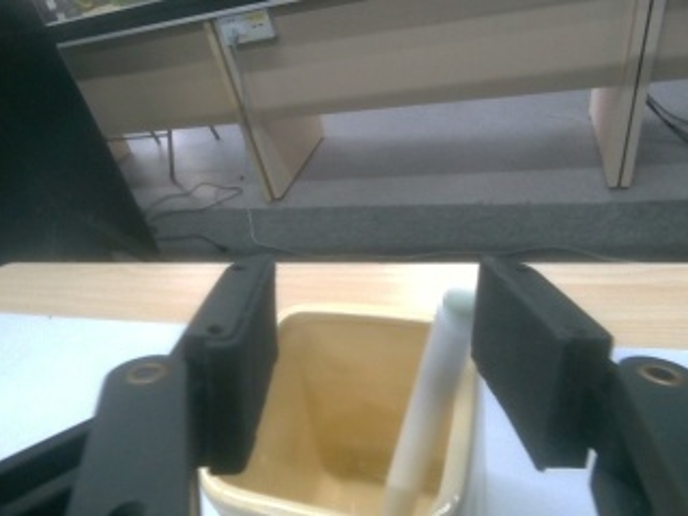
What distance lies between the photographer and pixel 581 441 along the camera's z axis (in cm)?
7.0

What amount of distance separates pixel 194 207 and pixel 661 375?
206.7 cm

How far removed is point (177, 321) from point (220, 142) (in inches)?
87.63

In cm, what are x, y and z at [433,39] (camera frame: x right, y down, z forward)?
(27.2, -66.7, 142.8)

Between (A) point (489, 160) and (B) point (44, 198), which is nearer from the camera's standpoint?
(B) point (44, 198)

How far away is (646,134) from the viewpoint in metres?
1.790

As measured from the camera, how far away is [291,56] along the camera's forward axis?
1509mm

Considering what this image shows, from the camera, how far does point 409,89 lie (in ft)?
5.065

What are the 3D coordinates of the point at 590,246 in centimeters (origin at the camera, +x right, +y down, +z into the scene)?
(76.2, -3.7, 145.8)

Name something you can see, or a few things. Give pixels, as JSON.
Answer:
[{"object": "white stick", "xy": [428, 396]}]

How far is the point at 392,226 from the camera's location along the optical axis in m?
1.661

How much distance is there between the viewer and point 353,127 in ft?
7.699

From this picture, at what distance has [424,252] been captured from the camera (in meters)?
1.603

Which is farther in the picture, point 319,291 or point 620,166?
point 620,166

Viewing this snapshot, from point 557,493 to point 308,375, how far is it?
132mm

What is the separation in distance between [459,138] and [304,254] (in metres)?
0.889

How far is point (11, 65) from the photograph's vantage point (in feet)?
3.696
